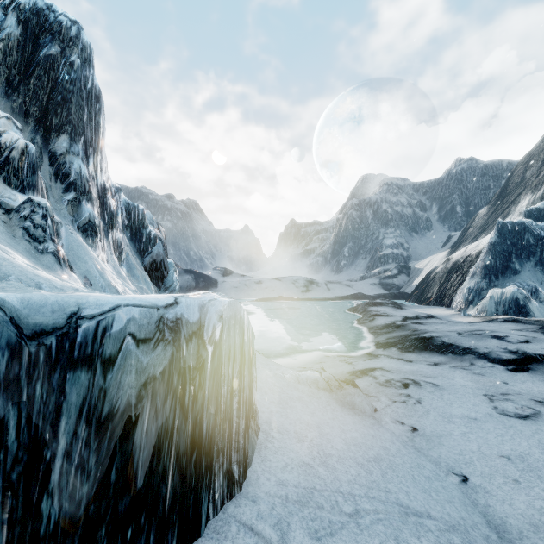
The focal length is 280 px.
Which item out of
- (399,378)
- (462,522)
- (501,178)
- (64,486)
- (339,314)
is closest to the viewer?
(64,486)

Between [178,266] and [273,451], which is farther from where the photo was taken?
[178,266]

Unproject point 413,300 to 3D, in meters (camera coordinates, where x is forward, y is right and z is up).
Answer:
(30.89, 15.81, -3.19)

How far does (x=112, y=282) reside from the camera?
4.98 m

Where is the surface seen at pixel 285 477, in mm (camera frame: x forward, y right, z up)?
(2579, 129, -1925)

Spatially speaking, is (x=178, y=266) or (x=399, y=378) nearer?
(x=399, y=378)

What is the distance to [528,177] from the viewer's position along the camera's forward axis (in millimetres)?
35432

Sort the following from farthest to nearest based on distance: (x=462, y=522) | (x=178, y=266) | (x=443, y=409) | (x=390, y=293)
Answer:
(x=178, y=266)
(x=390, y=293)
(x=443, y=409)
(x=462, y=522)

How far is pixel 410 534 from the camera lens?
2.42 meters

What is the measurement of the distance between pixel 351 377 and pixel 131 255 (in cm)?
731

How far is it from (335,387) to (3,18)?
10.6 metres

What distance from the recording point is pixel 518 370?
26.9 feet

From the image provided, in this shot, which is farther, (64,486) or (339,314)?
(339,314)

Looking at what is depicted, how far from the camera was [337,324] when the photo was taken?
63.8 ft

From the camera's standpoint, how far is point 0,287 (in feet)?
5.00

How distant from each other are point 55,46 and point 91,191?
3312 mm

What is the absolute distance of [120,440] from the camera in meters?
1.24

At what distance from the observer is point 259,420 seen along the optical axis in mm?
3315

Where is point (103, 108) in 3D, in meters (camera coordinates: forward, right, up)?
(7.34, -4.49, 4.35)

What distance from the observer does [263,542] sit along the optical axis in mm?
1761

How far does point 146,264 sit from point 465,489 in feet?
28.7

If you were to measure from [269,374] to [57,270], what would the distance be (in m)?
4.34

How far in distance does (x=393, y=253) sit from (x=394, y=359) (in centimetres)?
4843
